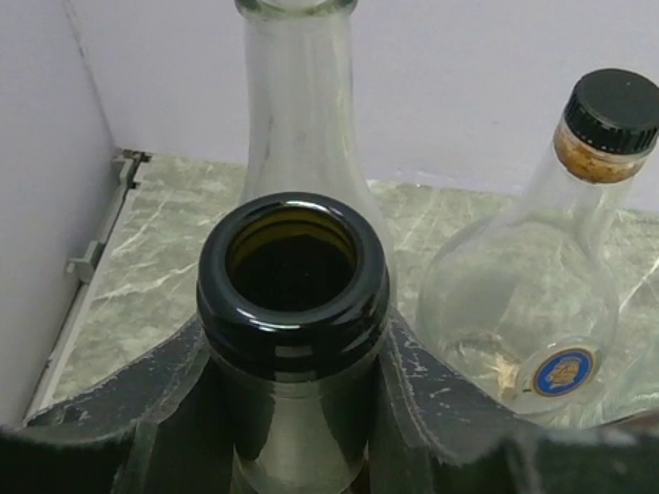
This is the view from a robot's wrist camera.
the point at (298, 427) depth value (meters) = 0.108
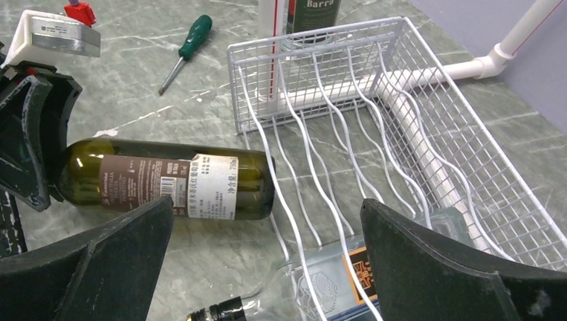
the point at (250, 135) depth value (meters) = 0.445
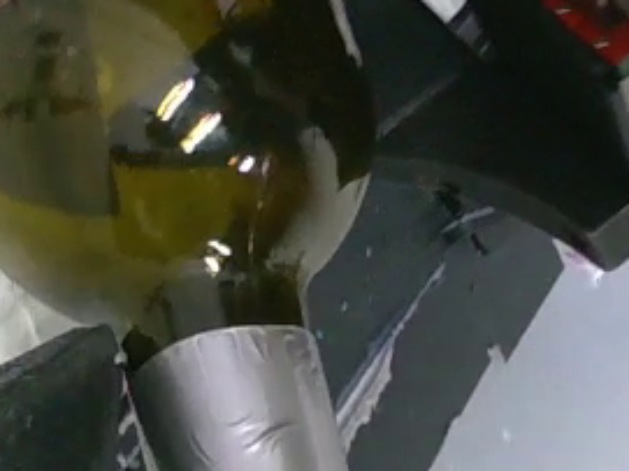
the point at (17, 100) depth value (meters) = 0.156
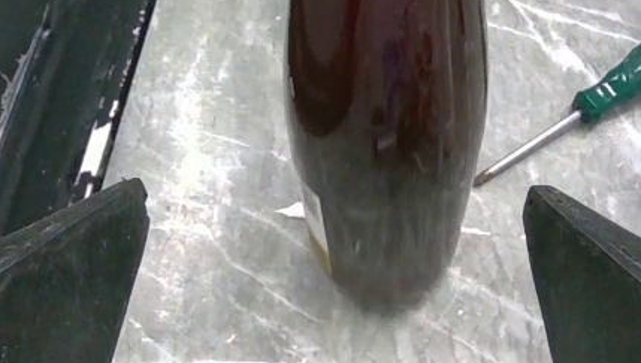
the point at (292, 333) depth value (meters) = 0.341
